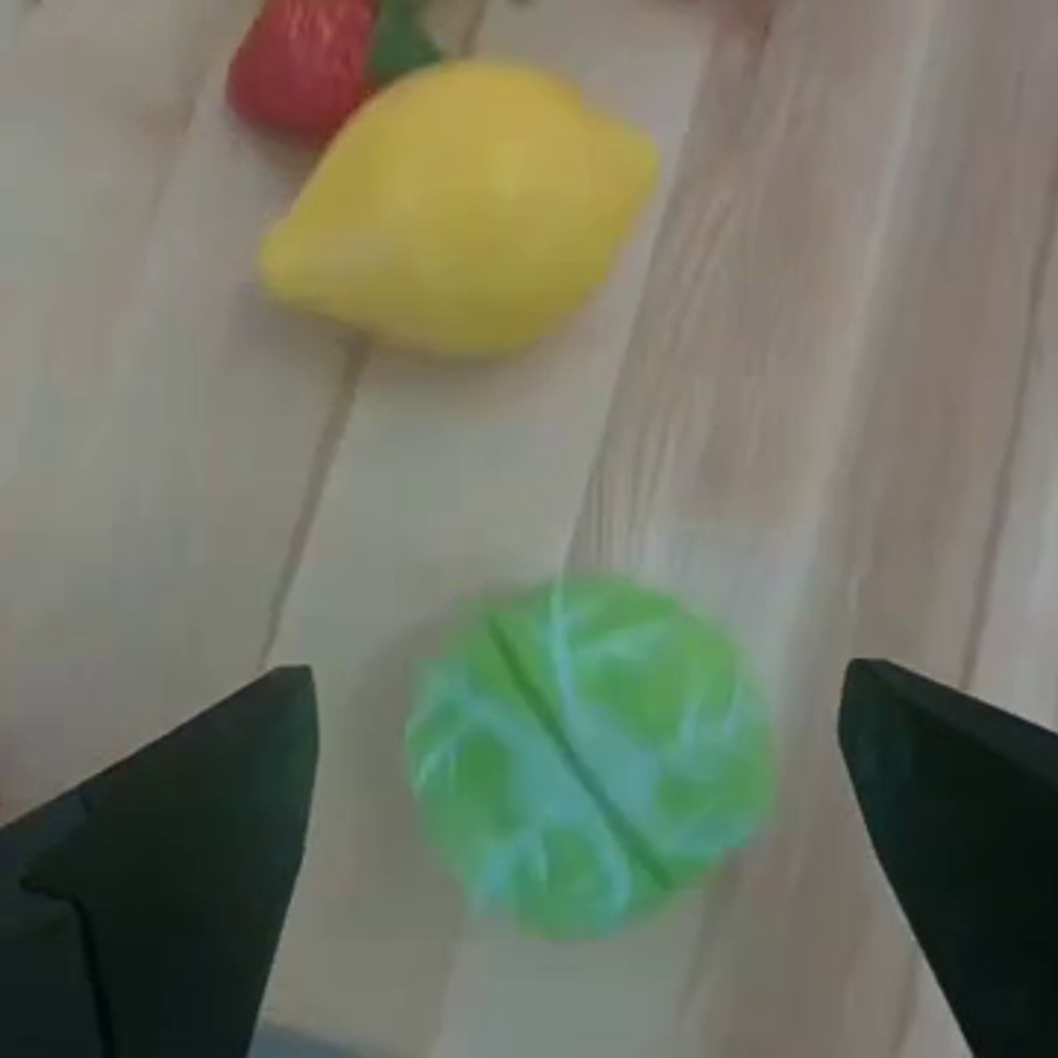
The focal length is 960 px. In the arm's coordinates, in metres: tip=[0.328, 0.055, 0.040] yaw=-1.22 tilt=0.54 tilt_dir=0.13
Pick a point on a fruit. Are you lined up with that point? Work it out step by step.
Fruit: pixel (589, 747)
Where the gripper would land: (557, 698)
Gap right in the image ~ 0.004 m
Gap up in the image ~ -0.007 m
Image right, in the arm's axes = (cos(yaw), sin(yaw)) = (cos(-1.22), sin(-1.22)) = (0.344, -0.939)
Image up, in the arm's axes = (-sin(yaw), cos(yaw)) = (0.939, 0.344)
Move = gap right * image right + gap up * image up = 0.004 * (0.344, -0.939) + (-0.007) * (0.939, 0.344) = (-0.005, -0.006) m
Goal = tip + move = (0.328, 0.055) + (-0.005, -0.006) = (0.323, 0.049) m
Length of the move = sqrt((-0.005)**2 + (-0.006)**2) = 0.008 m
Lined up (within 0.02 m)? 0.008 < 0.02, so yes
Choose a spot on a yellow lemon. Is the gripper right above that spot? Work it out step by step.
Yellow lemon: pixel (445, 245)
Where the gripper would land: (557, 698)
Gap right in the image ~ -0.015 m
Gap up in the image ~ 0.064 m
Image right, in the arm's axes = (cos(yaw), sin(yaw)) = (cos(-1.22), sin(-1.22)) = (0.344, -0.939)
Image up, in the arm's axes = (-sin(yaw), cos(yaw)) = (0.939, 0.344)
Move = gap right * image right + gap up * image up = -0.015 * (0.344, -0.939) + 0.064 * (0.939, 0.344) = (0.055, 0.036) m
Goal = tip + move = (0.328, 0.055) + (0.055, 0.036) = (0.383, 0.091) m
Length of the move = sqrt(0.055**2 + 0.036**2) = 0.066 m
Lined up (within 0.02 m)? 0.066 >= 0.02, so no
